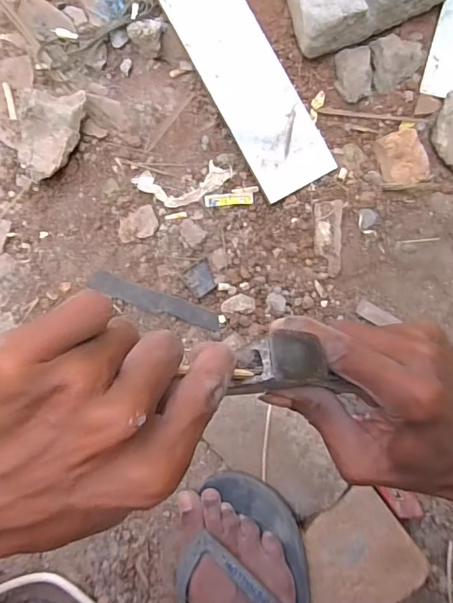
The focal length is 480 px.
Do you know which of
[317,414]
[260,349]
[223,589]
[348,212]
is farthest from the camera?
[348,212]

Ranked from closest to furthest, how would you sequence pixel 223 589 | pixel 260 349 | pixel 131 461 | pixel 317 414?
pixel 131 461
pixel 260 349
pixel 317 414
pixel 223 589

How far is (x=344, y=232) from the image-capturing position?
56.9cm

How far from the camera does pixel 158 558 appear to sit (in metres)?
0.555

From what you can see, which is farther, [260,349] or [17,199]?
[17,199]

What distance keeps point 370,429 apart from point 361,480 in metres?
0.027

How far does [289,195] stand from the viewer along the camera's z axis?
579 millimetres

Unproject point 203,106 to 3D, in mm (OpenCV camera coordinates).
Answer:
(-29, -252, 591)

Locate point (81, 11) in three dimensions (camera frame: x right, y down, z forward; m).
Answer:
(-0.190, -0.382, 0.593)

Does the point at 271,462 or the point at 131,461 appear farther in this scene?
the point at 271,462

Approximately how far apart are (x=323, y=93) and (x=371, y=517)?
1.603 ft

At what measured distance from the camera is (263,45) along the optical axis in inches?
22.20

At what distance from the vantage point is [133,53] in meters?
0.602

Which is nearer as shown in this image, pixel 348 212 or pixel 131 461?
pixel 131 461

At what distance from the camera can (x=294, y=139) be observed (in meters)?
0.573

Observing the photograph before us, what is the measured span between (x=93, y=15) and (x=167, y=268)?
34.7 cm

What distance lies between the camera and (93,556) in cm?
56.5

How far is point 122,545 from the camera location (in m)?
0.562

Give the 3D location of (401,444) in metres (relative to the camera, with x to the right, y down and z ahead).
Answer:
(0.090, 0.072, 0.256)

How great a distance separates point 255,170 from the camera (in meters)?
0.566

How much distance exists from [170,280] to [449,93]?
40.9cm

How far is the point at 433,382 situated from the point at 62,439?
0.571 feet

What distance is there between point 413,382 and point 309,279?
34.3 centimetres
